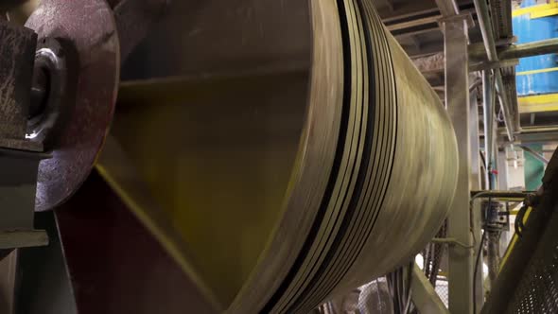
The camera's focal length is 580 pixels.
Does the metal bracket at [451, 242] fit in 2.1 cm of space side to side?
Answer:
nope
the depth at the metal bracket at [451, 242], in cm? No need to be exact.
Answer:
Depth: 405 cm.
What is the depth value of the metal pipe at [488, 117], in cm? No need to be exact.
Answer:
Approximately 483 cm.
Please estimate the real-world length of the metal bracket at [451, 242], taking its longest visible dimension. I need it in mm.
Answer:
I'd say 290 mm.
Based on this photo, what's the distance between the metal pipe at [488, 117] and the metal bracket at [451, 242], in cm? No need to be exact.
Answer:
I get 133 cm.
